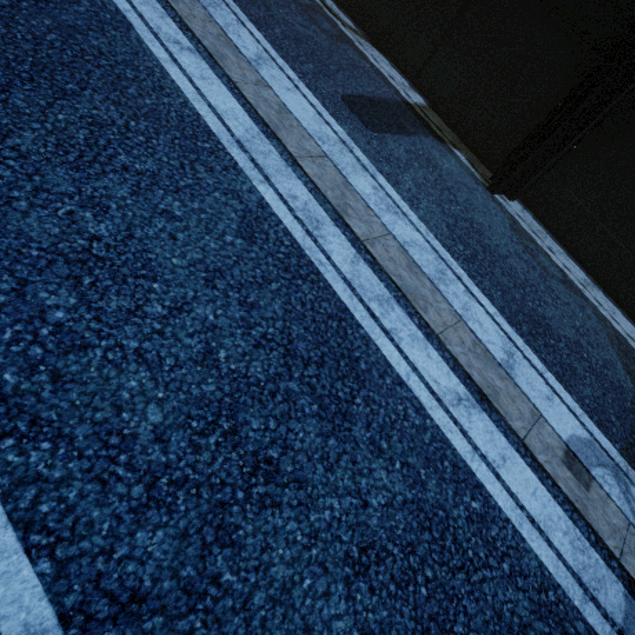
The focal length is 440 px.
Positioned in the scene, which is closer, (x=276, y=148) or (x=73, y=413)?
(x=73, y=413)

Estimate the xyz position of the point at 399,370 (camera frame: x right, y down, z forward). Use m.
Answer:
(0.71, 0.47, 3.82)

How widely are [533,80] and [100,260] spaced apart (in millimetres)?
7880

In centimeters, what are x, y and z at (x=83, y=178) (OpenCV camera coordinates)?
(-173, -101, 329)

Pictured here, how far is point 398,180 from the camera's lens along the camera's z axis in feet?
20.1

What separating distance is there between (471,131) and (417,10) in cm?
250

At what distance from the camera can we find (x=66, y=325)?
2557 millimetres

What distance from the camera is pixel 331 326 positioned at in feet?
12.2

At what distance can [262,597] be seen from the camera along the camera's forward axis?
2.22m

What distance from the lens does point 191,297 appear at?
10.3 ft

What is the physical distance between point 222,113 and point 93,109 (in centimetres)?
141

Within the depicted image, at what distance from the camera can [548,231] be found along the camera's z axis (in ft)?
26.8

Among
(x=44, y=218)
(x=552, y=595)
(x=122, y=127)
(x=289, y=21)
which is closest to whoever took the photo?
(x=44, y=218)

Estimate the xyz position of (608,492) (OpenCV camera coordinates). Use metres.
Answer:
(2.91, 1.76, 4.40)

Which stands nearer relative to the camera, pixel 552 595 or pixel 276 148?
pixel 552 595

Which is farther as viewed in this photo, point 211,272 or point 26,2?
point 26,2

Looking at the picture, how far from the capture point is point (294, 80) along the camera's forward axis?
247 inches

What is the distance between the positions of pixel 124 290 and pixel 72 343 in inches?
20.6

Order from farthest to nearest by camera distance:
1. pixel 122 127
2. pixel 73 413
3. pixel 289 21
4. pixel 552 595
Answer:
pixel 289 21, pixel 122 127, pixel 552 595, pixel 73 413

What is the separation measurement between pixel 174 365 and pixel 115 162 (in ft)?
6.12

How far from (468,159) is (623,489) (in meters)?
5.92

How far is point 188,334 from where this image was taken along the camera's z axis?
2942mm

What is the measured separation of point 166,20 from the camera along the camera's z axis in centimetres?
544
